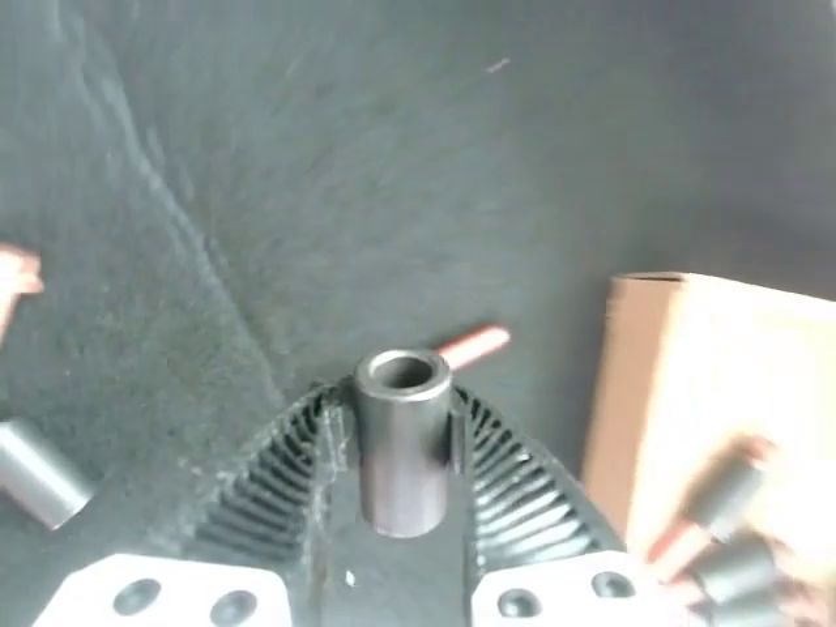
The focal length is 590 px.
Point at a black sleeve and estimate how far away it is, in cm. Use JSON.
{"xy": [402, 451], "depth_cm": 12.0}
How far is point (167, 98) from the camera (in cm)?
20.8
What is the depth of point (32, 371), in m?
0.200
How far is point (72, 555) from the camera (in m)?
0.206
